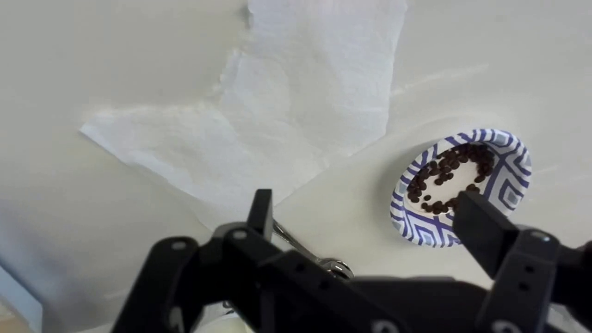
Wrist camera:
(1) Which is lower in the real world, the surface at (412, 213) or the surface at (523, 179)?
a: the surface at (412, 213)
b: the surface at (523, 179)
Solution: a: the surface at (412, 213)
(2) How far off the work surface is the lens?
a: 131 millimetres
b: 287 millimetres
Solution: b: 287 millimetres
